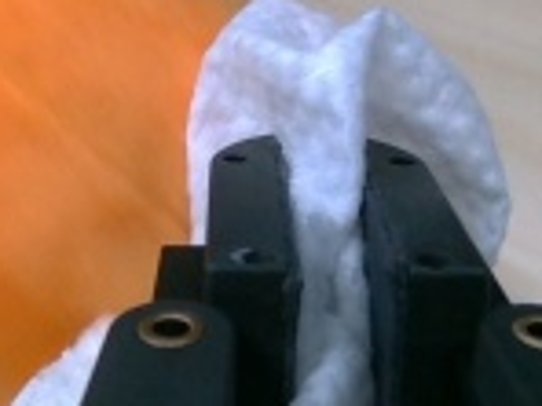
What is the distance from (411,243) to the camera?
7.9 centimetres

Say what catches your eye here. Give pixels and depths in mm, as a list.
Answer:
- white wipe (349, 181): 95 mm

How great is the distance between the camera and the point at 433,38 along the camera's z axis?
0.26m

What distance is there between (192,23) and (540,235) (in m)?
0.11

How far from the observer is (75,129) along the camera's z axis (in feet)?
0.36

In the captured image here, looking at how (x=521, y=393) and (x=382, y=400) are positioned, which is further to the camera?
(x=382, y=400)

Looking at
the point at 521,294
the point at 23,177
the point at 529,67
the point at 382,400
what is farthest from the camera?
the point at 529,67

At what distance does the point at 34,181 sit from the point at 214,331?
0.167ft

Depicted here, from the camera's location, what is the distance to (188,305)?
73 millimetres

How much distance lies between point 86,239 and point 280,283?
43 millimetres

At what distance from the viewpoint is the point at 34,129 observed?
0.374ft

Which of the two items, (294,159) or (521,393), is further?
(294,159)

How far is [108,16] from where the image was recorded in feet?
0.42

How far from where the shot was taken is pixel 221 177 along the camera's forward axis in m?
0.09

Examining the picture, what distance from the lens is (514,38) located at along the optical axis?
0.819ft

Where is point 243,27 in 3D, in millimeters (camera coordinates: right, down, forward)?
(-4, -28, 124)

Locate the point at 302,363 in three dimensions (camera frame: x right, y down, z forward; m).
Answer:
(0.003, 0.017, 0.085)

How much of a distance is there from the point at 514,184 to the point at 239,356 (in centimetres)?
14.9
